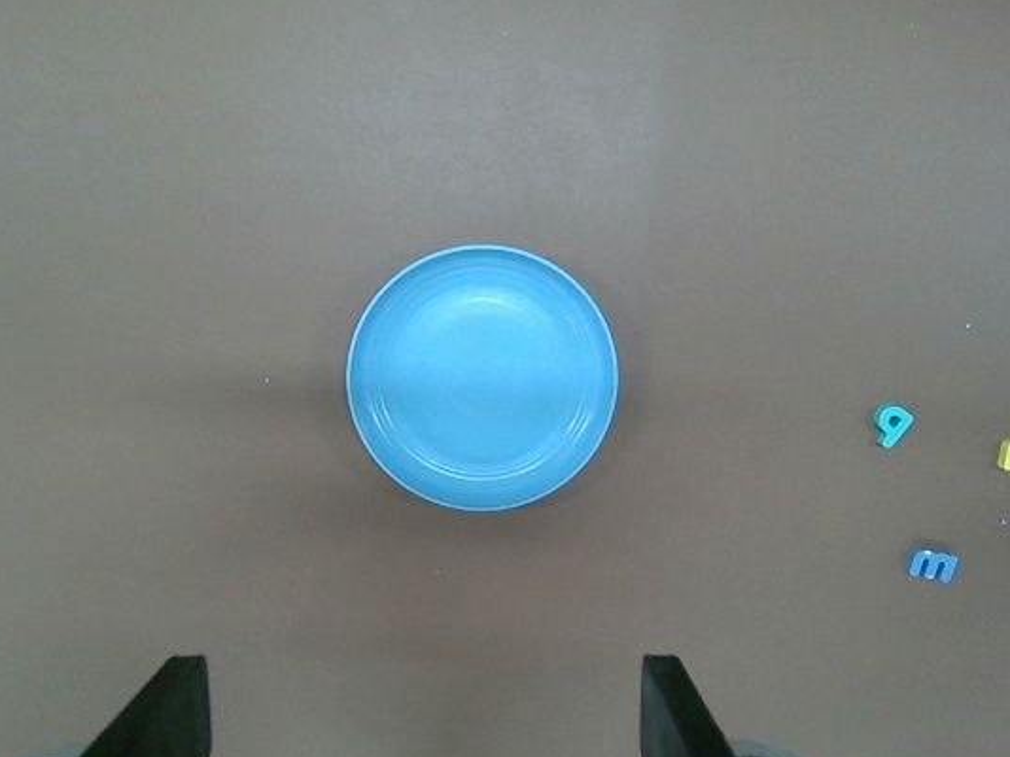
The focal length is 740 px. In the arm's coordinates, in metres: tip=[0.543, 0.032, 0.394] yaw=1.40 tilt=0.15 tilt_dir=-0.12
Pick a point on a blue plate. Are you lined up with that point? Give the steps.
Blue plate: pixel (481, 371)
Spot straight below the gripper: (455, 351)
Gap right in the image: about 0.020 m
Gap up in the image: about -0.015 m
Image right, in the arm's axes = (cos(yaw), sin(yaw)) = (cos(1.40), sin(1.40)) = (0.170, 0.985)
Image up, in the arm's axes = (-sin(yaw), cos(yaw)) = (-0.985, 0.170)
Move = gap right * image right + gap up * image up = 0.020 * (0.170, 0.985) + (-0.015) * (-0.985, 0.170) = (0.018, 0.017) m
Target = tip + move = (0.543, 0.032) + (0.018, 0.017) = (0.561, 0.049) m
Length of the move = sqrt(0.018^2 + 0.017^2) = 0.025 m
Lined up (within 0.02 m)? 0.025 >= 0.02, so no
